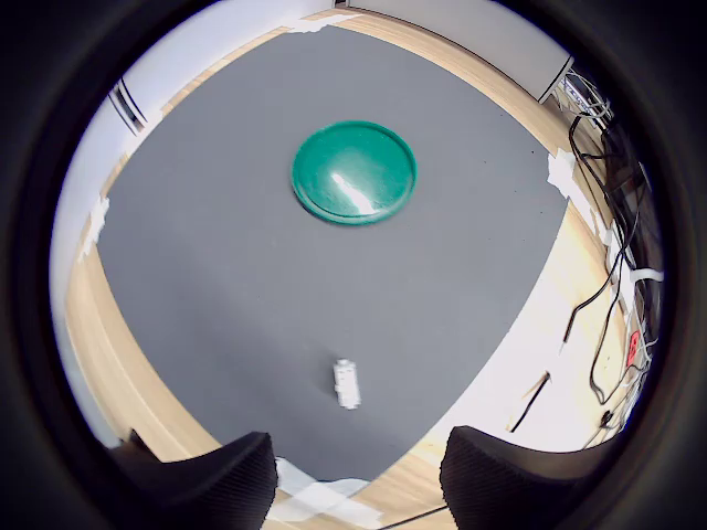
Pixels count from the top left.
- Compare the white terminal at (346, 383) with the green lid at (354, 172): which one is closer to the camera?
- The white terminal, by the look of it.
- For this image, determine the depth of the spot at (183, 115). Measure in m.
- About 0.221 metres.
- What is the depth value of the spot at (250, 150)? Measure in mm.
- About 213 millimetres from the camera.
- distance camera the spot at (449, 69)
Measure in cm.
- Roughly 24.2 centimetres.
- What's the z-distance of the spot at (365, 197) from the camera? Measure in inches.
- Roughly 8.1 inches from the viewpoint.
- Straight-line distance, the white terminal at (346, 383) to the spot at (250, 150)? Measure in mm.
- Around 182 millimetres, point to point.
